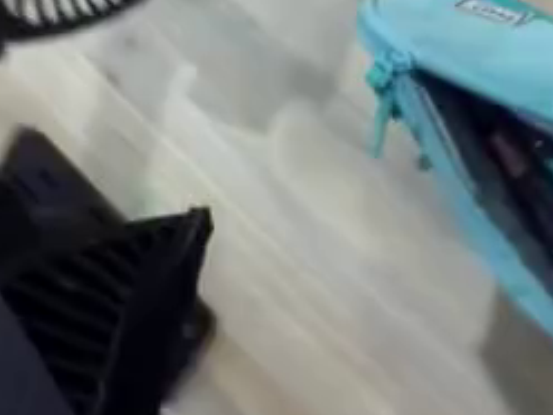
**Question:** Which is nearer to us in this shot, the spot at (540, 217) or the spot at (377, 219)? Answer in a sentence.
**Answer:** Measured from the camera, the closer of the spot at (540, 217) and the spot at (377, 219) is the spot at (540, 217).

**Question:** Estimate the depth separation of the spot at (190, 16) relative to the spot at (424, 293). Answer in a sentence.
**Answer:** Along the depth axis, the spot at (190, 16) lies beyond the spot at (424, 293) by 3.6 in.

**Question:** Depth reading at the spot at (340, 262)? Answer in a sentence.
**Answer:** Along the camera's viewing axis, the spot at (340, 262) is 17.8 in out.

